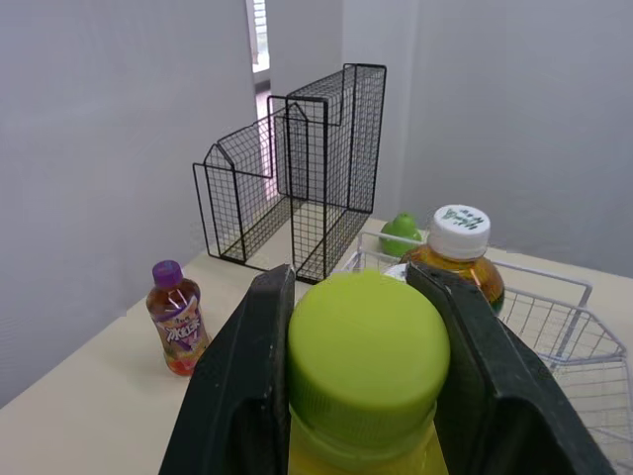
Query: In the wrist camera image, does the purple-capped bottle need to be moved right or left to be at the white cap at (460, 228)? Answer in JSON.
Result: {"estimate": "right"}
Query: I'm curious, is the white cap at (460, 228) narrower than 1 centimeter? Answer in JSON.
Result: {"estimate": false}
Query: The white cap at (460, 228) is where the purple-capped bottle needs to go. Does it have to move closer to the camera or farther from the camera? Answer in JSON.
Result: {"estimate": "closer"}
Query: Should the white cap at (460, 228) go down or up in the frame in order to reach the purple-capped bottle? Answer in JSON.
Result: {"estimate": "down"}
